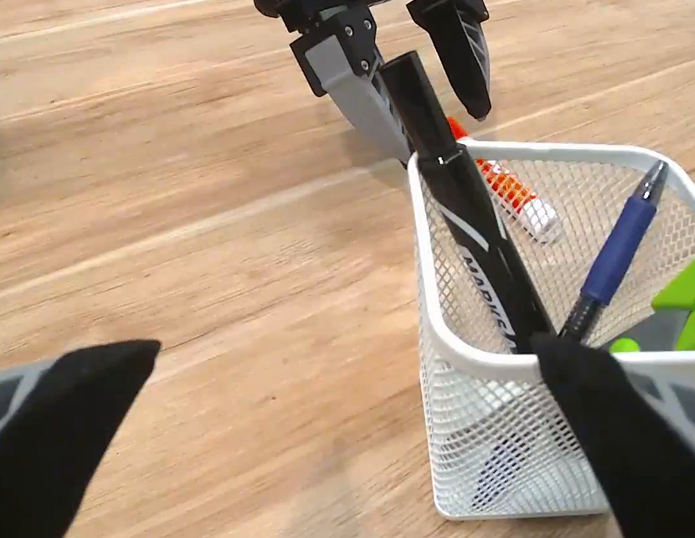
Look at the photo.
<question>Which is at a greater distance from the camera, the spot at 673,304 or the spot at 237,142?</question>
<answer>the spot at 237,142</answer>
<question>From the camera, how far is the spot at 267,153? Round it.</question>
<answer>about 16 inches</answer>
<question>Is the spot at 629,375 nearer the camera than the spot at 13,89, or is it the reverse?</question>
<answer>the spot at 629,375</answer>
<question>How far is the spot at 267,153 from the spot at 617,94? Round it.</question>
<answer>about 11 inches</answer>
<question>Depth of the spot at 617,94 from the viewer? Round it.</question>
<answer>about 19 inches</answer>
